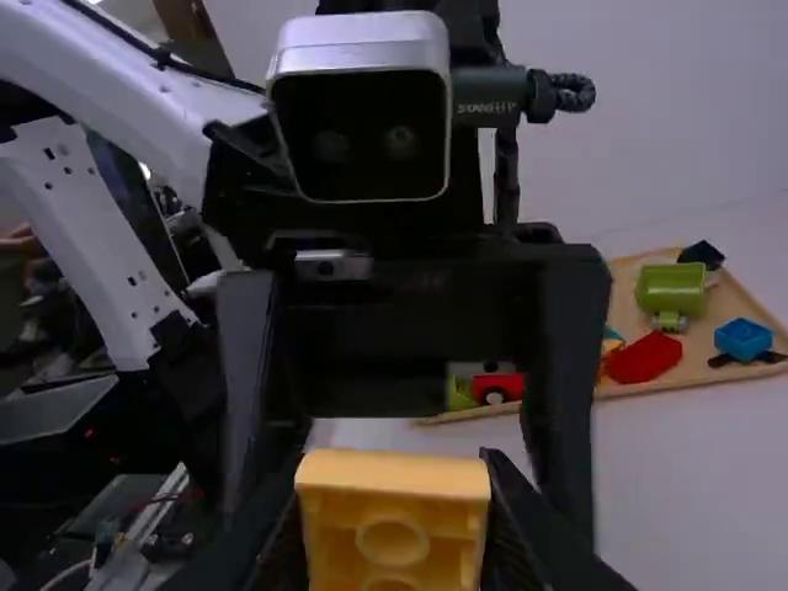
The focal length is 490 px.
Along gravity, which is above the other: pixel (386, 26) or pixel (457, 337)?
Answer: Pixel (386, 26).
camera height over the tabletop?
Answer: 13.3in.
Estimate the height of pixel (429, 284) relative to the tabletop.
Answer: 10.6in.
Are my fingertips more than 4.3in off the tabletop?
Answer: Yes.
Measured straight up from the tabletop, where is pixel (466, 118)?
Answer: 12.4in.
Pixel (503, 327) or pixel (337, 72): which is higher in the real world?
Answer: Pixel (337, 72).
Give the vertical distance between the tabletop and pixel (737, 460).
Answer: 0.0in.
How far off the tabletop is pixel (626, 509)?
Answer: 0.0in.
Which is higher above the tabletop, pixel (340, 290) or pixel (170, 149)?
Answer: Pixel (170, 149).
